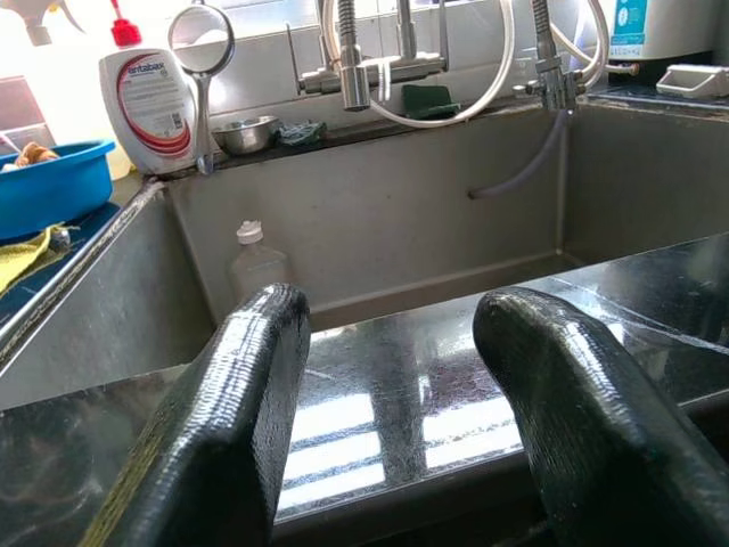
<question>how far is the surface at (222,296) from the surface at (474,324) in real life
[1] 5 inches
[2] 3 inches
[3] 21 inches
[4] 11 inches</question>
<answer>3</answer>
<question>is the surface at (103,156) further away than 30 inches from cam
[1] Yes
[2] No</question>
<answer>2</answer>
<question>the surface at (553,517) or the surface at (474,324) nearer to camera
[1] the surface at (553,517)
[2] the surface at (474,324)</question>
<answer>1</answer>
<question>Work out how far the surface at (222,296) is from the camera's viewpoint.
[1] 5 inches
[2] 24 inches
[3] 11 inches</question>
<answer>2</answer>
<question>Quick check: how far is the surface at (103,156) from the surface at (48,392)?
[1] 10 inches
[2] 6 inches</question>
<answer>1</answer>
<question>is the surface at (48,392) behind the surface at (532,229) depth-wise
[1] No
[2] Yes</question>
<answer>1</answer>
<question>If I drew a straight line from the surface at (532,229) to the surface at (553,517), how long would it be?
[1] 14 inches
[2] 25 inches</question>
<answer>2</answer>
